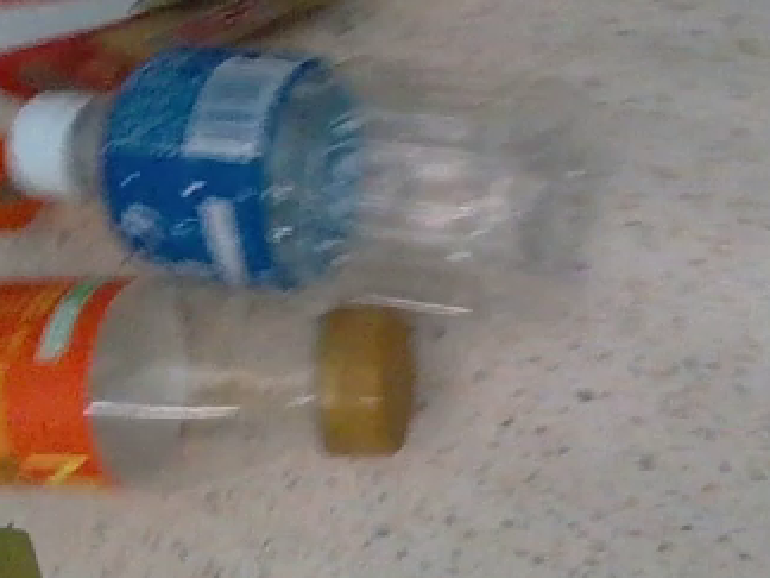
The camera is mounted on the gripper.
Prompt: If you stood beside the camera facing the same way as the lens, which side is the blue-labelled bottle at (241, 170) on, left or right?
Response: left

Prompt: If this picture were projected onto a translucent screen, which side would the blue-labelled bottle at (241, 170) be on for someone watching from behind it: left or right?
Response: right

